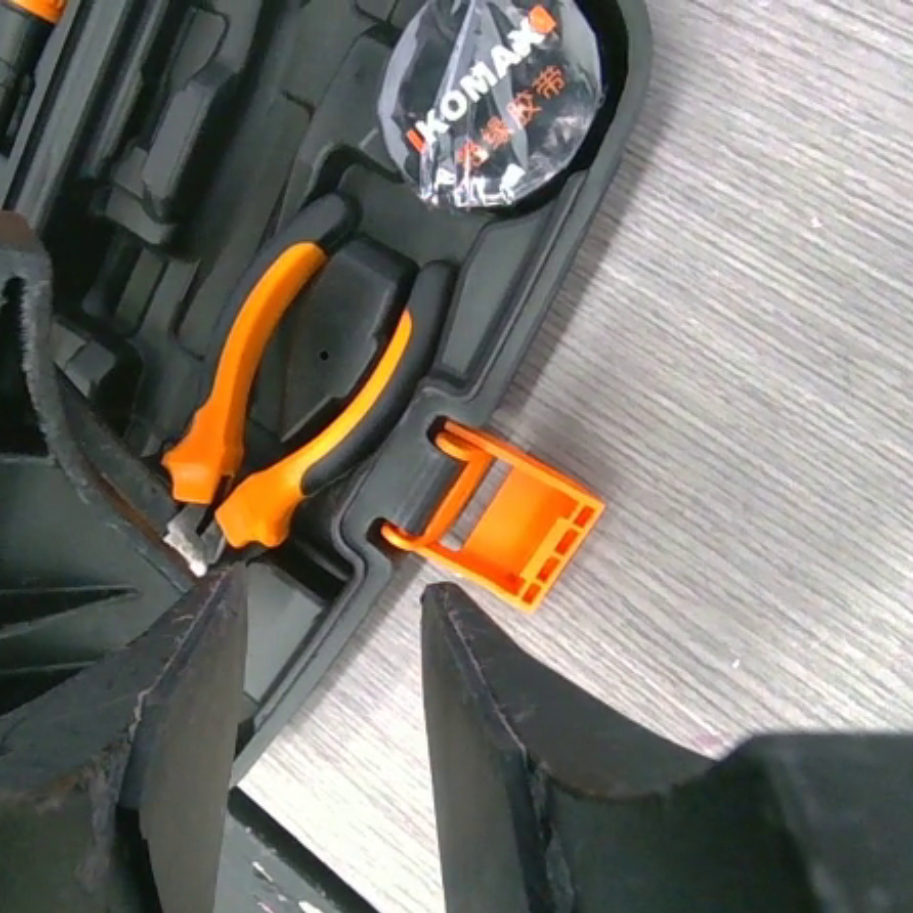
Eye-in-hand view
Which side of the pliers at (250, 516) do I nudge, right or left, so it ends up closer to the middle of the image?
left
Which direction should a lid resting on the pliers at (250, 516) be shifted in the image to cover the small orange latch at (539, 516) instead, right or left?
right
